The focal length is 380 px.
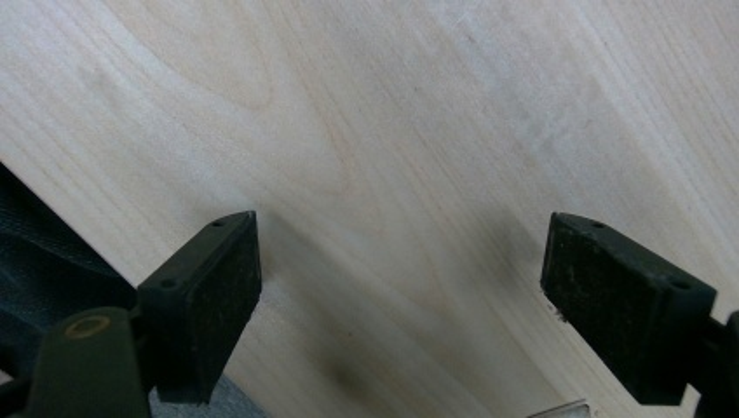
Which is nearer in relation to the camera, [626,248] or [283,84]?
[626,248]

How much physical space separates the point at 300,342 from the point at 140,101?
0.076m

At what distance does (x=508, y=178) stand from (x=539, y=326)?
0.047m

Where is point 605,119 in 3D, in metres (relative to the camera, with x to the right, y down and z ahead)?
(0.065, -0.024, 0.103)

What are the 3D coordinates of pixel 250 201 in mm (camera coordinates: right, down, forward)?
(-31, -2, 100)

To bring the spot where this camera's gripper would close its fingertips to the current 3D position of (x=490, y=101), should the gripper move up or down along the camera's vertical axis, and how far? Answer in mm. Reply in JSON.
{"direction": "up", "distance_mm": 35}

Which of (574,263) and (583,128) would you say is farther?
(583,128)

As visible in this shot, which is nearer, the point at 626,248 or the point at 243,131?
the point at 626,248

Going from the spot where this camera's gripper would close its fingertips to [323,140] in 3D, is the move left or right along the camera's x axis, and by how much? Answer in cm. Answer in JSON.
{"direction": "left", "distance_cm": 2.1}

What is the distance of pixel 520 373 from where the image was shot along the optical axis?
116 millimetres

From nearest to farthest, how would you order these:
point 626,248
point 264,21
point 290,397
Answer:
point 626,248 → point 264,21 → point 290,397

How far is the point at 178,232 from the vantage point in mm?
100

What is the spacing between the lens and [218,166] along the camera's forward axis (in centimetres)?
9.8

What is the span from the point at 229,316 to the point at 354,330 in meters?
0.047

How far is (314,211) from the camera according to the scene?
0.334ft

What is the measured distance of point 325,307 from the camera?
107 mm

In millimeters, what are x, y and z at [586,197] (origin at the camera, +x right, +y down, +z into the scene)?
(62, -3, 107)

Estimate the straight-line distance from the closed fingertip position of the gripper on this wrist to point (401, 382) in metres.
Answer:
0.046

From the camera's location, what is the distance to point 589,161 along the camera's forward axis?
0.105 meters

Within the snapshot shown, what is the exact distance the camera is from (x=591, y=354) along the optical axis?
11.7 cm

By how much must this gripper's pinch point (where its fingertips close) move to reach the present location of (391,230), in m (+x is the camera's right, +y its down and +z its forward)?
(-0.003, 0.000, -0.008)

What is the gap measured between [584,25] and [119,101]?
0.394 ft

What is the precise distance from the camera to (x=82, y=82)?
0.301 ft

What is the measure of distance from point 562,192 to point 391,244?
0.165ft

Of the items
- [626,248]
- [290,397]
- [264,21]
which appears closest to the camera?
[626,248]

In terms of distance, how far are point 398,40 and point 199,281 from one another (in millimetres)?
73

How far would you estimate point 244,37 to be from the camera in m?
0.092
